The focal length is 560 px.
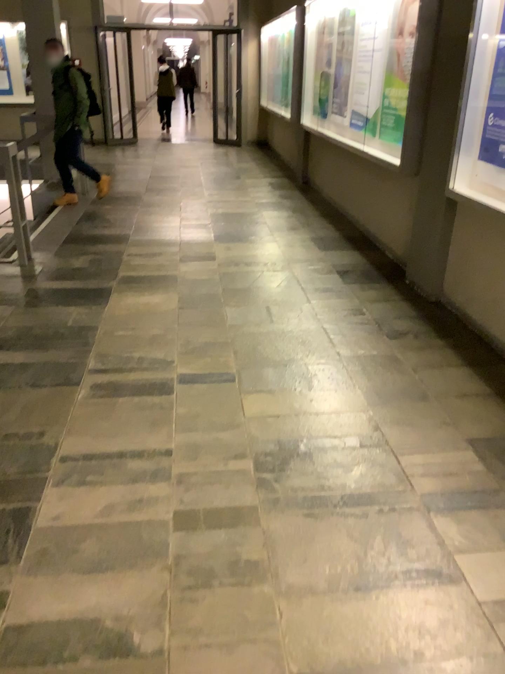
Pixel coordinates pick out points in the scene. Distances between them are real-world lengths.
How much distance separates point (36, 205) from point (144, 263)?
115 centimetres

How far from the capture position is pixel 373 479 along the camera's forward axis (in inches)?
83.3

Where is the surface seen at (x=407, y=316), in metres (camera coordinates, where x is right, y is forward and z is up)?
(1.00, 3.56, 0.09)

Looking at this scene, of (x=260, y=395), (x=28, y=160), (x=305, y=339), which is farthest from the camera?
(x=28, y=160)

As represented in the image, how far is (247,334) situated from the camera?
324cm

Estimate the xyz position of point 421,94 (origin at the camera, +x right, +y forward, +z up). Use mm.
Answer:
(1129, 3723, 1564)

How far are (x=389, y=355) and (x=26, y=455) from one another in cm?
189

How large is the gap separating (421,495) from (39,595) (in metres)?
1.31

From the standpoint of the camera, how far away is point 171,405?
2.55m

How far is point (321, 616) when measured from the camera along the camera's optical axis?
157cm

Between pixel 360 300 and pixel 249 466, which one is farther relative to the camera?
pixel 360 300

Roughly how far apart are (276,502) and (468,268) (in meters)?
2.11

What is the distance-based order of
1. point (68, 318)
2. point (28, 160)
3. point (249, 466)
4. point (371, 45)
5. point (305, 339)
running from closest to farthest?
point (249, 466)
point (305, 339)
point (68, 318)
point (28, 160)
point (371, 45)

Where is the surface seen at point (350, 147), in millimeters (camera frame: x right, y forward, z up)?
(864, 4906, 1599)

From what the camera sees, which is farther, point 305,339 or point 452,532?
point 305,339

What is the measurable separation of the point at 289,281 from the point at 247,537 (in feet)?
8.14

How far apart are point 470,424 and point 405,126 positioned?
236cm

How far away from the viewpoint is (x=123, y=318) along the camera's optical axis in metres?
3.42

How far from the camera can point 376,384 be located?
2773 millimetres

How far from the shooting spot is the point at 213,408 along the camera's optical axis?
2.53 metres

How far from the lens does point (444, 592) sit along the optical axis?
5.42 feet

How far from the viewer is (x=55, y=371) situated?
9.30 ft
